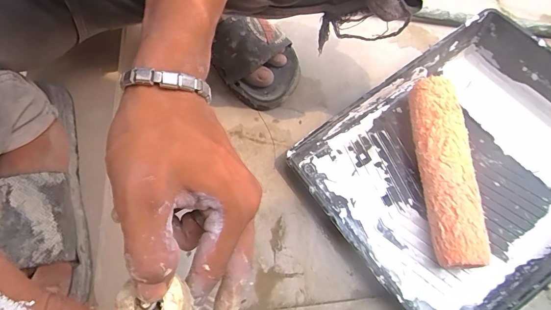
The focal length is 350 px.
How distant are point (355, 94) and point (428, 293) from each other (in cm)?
28.1

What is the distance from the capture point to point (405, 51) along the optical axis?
0.552m

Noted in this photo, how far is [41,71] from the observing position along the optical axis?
16.25 inches

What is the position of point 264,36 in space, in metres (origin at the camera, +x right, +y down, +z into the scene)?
(-0.016, -0.174, 0.507)

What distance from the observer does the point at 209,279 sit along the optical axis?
0.634 feet

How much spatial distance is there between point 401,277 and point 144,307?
1.015ft

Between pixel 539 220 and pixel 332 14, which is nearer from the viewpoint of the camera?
pixel 332 14

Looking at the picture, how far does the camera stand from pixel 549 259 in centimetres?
37.7

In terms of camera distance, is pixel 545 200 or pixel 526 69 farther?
pixel 526 69

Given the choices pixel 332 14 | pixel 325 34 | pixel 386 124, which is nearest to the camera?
pixel 332 14

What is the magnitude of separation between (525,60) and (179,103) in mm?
506

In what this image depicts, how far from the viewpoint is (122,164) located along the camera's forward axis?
163 millimetres

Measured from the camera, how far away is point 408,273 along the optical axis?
395 mm

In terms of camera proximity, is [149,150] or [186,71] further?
[186,71]

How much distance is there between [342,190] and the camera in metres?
0.437

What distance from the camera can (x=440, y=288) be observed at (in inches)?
15.19

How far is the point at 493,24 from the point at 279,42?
11.91 inches

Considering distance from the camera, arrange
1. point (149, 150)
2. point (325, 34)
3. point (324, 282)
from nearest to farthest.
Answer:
point (149, 150), point (325, 34), point (324, 282)

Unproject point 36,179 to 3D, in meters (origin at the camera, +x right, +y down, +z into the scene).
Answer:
(-0.214, 0.022, 0.309)

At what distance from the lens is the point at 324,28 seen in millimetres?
346

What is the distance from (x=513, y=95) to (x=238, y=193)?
1.651 ft

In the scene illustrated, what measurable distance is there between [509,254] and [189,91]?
408 millimetres

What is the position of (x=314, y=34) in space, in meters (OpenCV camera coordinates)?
(0.065, -0.199, 0.569)
